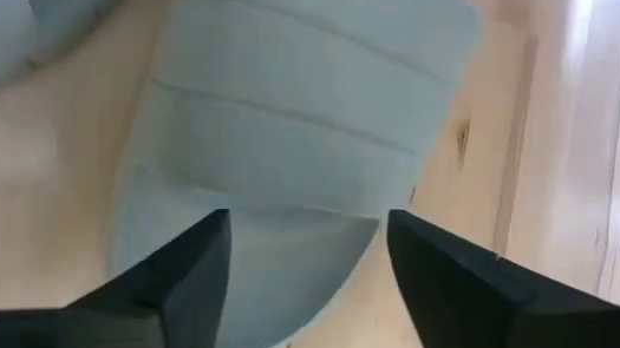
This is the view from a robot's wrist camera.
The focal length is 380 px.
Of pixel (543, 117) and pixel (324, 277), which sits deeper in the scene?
pixel (543, 117)
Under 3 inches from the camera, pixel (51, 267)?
no
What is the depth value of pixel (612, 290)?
11.3 inches
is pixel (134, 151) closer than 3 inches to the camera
no
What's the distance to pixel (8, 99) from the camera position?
4.5 inches
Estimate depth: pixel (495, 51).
8.5 inches
